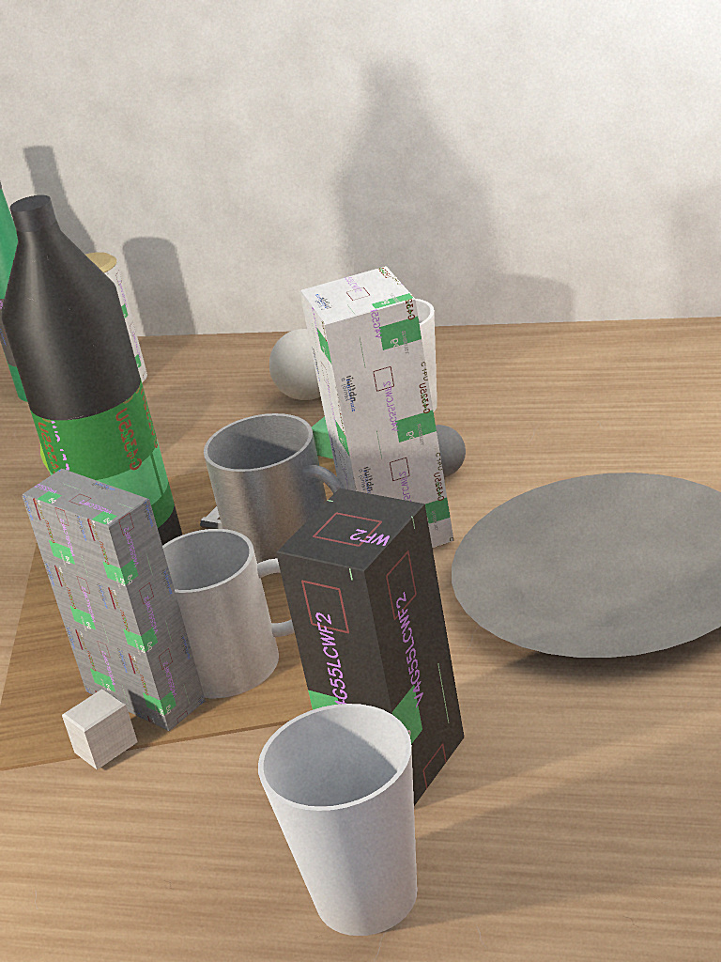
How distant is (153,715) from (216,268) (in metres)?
0.626

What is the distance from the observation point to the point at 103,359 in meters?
1.157

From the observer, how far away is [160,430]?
4.822 ft

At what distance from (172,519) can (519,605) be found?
0.983ft

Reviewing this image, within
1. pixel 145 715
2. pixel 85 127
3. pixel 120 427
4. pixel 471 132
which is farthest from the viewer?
pixel 85 127

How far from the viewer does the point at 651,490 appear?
1.225 meters

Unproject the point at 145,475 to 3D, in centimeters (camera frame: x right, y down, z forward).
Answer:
(-16.8, -0.4, 121.7)

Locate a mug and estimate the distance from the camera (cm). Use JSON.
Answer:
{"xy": [225, 609], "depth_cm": 107.3}

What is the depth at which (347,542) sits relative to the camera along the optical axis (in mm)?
916

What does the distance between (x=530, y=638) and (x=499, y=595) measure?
0.208 ft

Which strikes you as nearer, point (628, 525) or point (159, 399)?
point (628, 525)

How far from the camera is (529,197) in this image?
57.53 inches

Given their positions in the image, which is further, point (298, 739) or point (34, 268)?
point (34, 268)

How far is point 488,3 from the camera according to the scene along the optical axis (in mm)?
1371

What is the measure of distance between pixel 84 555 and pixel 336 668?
0.657 ft

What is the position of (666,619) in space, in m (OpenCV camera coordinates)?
(0.214, 0.097, 1.094)

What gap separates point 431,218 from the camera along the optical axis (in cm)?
149.8

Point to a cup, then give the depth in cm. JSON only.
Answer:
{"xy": [355, 837], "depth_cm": 85.2}

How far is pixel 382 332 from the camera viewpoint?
112.3 cm
